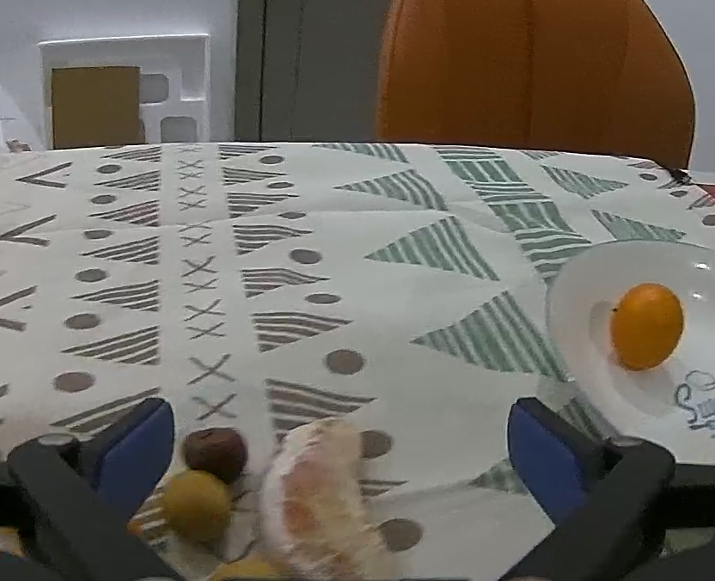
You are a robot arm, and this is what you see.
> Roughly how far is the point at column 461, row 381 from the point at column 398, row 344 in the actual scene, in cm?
3.7 cm.
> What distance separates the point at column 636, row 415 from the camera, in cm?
28.3 cm.
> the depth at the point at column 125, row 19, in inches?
57.8 in.
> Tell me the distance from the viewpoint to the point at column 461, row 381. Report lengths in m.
0.299 m.
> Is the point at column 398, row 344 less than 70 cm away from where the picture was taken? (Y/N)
Y.
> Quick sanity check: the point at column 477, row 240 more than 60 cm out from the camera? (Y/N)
N.
